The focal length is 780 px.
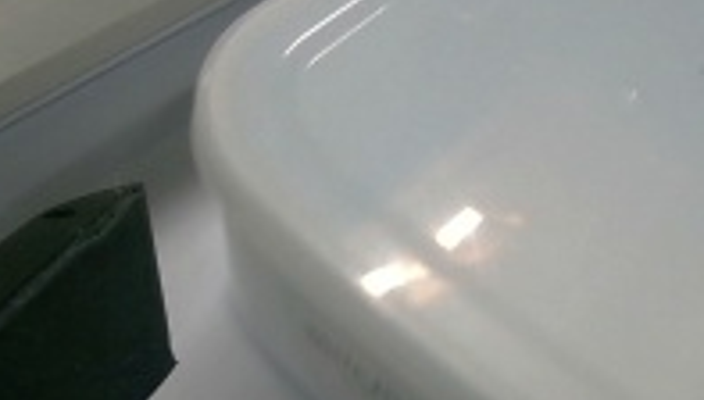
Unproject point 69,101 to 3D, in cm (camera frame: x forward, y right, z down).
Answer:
(19.9, -6.8, -2.4)

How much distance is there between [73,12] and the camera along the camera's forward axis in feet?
0.634

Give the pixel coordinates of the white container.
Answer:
(587, 194)

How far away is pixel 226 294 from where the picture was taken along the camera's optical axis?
173mm

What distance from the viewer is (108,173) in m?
0.189

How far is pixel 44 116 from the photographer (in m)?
0.196

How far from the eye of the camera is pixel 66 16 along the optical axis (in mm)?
192

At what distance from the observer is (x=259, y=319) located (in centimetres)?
16.9

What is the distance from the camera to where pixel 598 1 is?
0.147m

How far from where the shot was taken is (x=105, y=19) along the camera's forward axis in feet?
0.634

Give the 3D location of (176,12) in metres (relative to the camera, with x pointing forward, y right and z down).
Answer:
(0.206, -0.044, -0.047)
